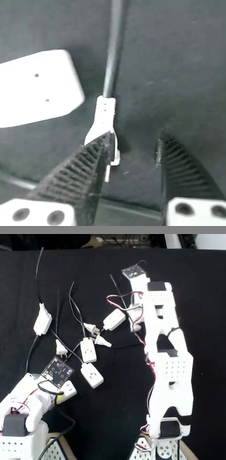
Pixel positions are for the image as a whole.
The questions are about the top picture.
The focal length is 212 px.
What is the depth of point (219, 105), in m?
0.126
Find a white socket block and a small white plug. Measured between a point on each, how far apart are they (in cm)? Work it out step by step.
White socket block: pixel (27, 89), depth ≈ 10.7 cm
Small white plug: pixel (103, 122), depth ≈ 13.0 cm
Offset across the image ≈ 3.8 cm
Depth offset = 13.0 − 10.7 = 2.3 cm
Distance = √(offset across the image² + depth offset²) = √(3.8² + 2.3²) = 4.4 cm
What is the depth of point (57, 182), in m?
0.091
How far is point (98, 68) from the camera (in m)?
0.121
